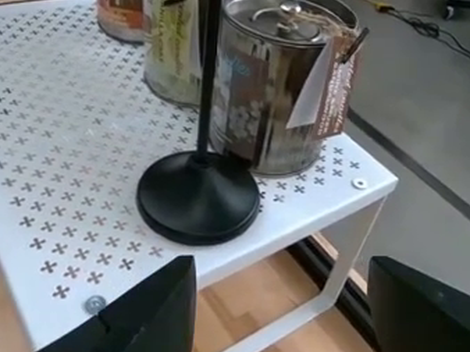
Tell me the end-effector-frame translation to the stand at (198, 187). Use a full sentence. In gripper coordinates, the offset from the fingertips to the stand at (198, 187) is 37 millimeters to the left, 23 millimeters down and 126 millimeters forward.
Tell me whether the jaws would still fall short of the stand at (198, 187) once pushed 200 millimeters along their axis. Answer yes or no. no
